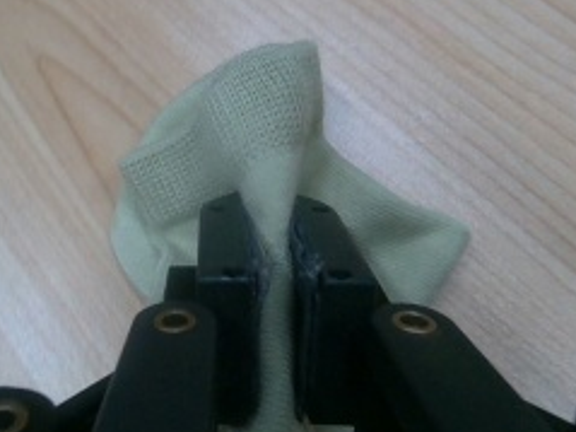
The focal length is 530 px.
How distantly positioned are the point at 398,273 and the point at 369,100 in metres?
0.053

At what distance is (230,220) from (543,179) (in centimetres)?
7.7

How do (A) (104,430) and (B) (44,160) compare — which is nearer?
(A) (104,430)

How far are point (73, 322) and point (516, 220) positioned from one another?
0.100 meters

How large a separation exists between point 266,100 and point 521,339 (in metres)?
0.071

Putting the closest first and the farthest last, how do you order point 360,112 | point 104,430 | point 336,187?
1. point 104,430
2. point 336,187
3. point 360,112

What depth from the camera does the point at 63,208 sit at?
0.390 feet

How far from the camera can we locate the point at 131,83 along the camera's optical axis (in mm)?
132

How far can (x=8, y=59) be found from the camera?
5.26 inches

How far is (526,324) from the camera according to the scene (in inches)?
4.52

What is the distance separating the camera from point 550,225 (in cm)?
12.3

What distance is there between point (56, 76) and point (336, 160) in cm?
7.8

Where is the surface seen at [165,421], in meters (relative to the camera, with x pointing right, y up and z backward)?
(-0.013, -0.021, -0.053)

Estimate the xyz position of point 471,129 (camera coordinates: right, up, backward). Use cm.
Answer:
(4.3, 2.1, -13.1)

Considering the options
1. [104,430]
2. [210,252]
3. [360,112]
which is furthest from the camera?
[360,112]

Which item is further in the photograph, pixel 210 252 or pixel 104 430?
pixel 210 252

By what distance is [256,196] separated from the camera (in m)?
0.095

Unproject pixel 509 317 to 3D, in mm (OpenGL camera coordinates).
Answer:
(45, -21, -115)

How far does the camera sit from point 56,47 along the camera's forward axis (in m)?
0.136

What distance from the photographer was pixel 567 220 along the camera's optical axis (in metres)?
0.124

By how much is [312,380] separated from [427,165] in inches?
2.64

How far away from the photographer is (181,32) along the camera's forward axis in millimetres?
139

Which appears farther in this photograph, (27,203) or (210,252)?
(27,203)
